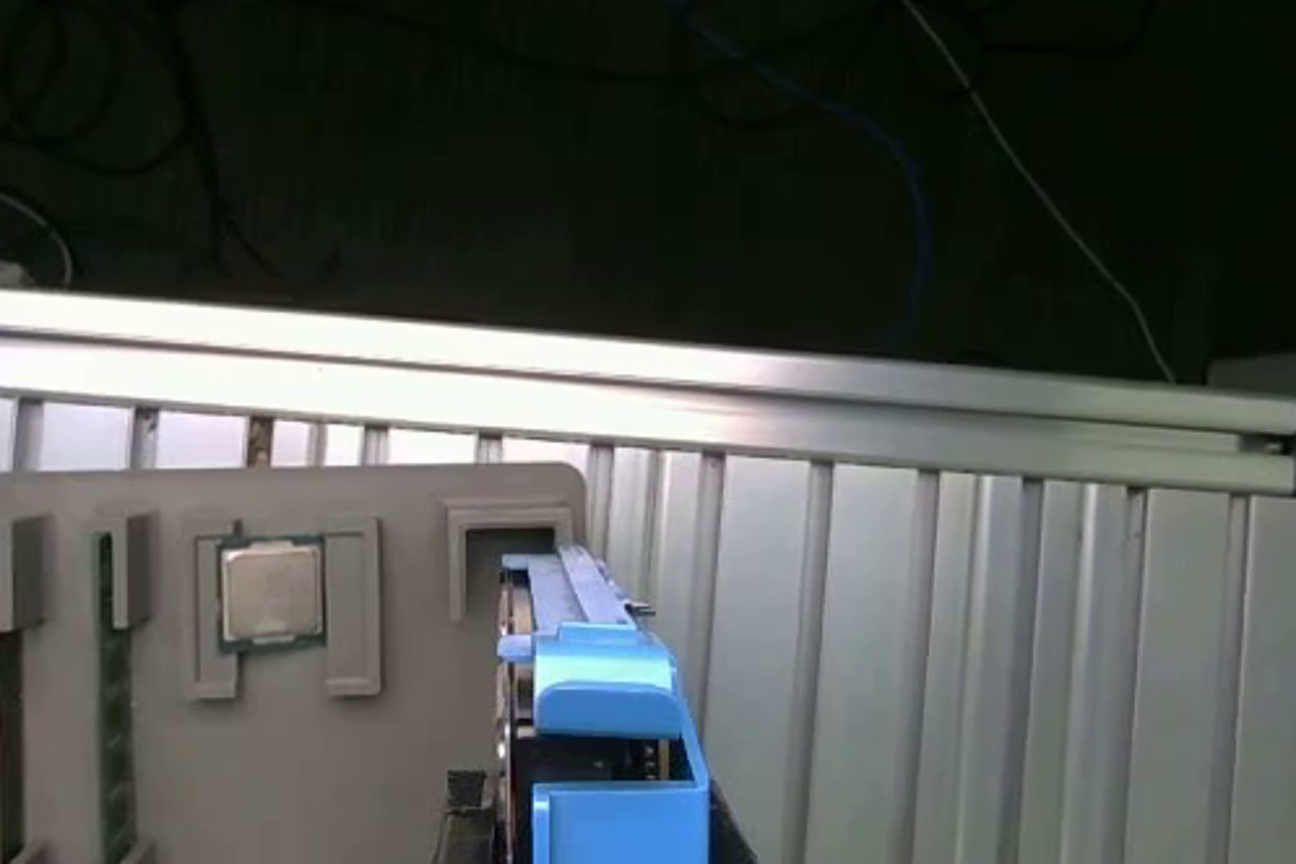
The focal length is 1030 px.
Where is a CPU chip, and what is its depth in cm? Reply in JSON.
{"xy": [274, 592], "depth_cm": 34.2}
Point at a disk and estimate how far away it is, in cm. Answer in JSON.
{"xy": [597, 782], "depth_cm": 13.1}
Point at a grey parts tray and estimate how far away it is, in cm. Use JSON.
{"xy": [66, 524], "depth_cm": 34.4}
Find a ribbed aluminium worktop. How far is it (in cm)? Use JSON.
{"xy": [948, 644], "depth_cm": 37.3}
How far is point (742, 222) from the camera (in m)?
1.225
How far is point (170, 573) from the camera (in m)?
0.345
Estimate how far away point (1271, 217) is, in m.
1.256
